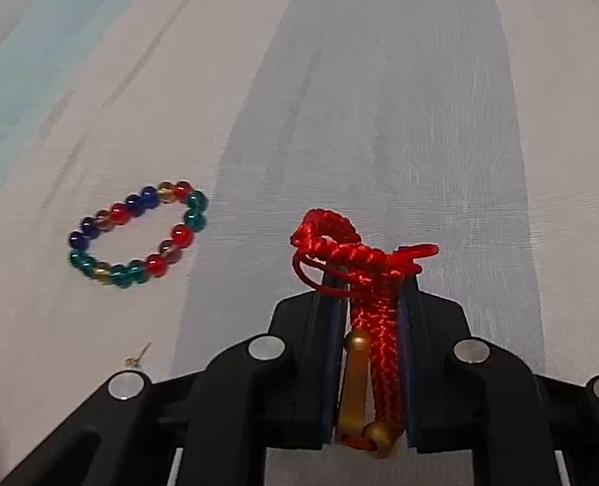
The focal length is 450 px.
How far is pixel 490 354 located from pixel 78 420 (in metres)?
0.071

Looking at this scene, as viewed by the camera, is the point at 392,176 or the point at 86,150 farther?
the point at 86,150

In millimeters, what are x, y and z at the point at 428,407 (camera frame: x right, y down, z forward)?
(20, 28, 70)

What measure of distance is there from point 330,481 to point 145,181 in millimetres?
166

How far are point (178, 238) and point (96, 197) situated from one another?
63 mm

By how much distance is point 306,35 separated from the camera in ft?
0.864

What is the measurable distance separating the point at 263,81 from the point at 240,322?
0.139 meters

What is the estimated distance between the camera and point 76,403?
17.8 centimetres

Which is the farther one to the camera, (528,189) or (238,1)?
(238,1)

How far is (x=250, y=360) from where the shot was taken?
7.9 centimetres

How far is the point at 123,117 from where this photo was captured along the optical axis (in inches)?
9.96

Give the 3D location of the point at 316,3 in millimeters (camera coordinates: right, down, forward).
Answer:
(8, -165, 282)

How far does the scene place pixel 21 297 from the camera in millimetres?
206

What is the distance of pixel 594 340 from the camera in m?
0.152

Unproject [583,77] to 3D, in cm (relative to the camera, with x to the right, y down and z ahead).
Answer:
(16.4, -9.2, 21.2)

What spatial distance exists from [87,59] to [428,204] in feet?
0.877

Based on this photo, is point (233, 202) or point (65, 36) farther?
point (65, 36)

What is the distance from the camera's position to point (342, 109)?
0.747 ft

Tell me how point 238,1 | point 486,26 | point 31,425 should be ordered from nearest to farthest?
point 31,425
point 486,26
point 238,1

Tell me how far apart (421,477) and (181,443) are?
107 millimetres

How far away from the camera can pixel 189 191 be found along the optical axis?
0.701 feet

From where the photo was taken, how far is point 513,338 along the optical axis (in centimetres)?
16.1

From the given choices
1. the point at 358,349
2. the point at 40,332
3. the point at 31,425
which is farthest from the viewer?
the point at 40,332
